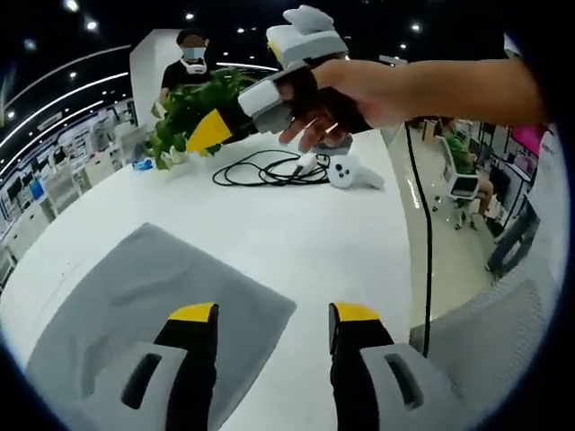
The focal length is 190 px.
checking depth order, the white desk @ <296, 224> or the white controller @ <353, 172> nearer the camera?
The nearer one is the white desk.

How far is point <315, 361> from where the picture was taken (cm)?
I'd say 14.9 cm.

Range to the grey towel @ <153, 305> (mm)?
193 mm, roughly.

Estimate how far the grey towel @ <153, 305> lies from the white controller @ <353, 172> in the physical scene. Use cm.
Close to 44.1 cm.

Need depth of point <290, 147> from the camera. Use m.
Depth: 0.662 m.

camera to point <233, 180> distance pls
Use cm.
The depth is 46.3 cm.

